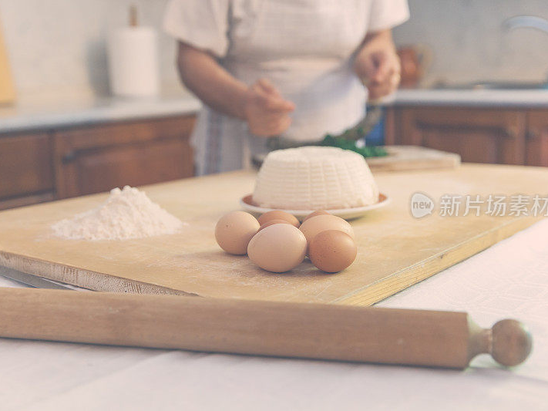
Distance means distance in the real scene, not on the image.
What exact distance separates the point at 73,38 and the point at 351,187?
7.68ft

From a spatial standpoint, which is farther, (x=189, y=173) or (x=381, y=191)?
(x=189, y=173)

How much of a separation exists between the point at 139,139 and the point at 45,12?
2.84ft

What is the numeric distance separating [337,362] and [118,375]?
0.18 meters

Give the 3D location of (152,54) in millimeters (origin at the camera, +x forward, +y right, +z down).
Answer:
(3019, -558, -692)

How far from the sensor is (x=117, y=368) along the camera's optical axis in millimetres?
568

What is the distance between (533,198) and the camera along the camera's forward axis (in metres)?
1.14

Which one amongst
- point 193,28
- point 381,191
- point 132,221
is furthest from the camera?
point 193,28

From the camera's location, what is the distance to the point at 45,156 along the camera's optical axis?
2148 millimetres

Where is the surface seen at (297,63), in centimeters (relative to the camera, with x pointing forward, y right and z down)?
(179, 6, -39)

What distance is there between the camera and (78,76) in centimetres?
303

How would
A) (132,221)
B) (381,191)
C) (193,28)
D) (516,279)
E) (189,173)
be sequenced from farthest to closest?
(189,173) → (193,28) → (381,191) → (132,221) → (516,279)

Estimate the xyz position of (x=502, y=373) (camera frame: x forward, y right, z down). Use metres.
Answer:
(0.54, 0.19, 0.14)

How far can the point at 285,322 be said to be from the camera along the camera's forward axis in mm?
565

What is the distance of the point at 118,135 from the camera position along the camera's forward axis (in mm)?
2381

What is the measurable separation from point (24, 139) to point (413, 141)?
65.5 inches

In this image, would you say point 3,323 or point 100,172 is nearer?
point 3,323

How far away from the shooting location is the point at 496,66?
339cm

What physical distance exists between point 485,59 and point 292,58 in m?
1.97

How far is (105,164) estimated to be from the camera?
7.74 ft

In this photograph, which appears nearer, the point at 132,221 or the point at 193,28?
the point at 132,221

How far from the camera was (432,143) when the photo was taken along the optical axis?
2.90 metres

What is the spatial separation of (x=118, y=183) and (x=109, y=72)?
3.16ft
